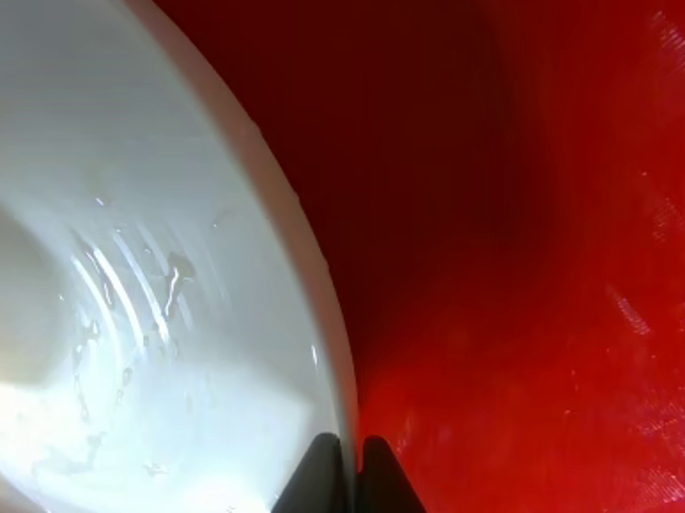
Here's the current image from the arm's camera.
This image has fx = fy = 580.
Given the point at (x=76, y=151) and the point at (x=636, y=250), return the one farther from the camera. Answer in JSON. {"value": "point at (x=76, y=151)"}
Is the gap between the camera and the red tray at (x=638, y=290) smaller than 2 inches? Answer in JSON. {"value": false}
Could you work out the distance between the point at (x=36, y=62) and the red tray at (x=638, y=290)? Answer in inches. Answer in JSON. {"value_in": 4.2}
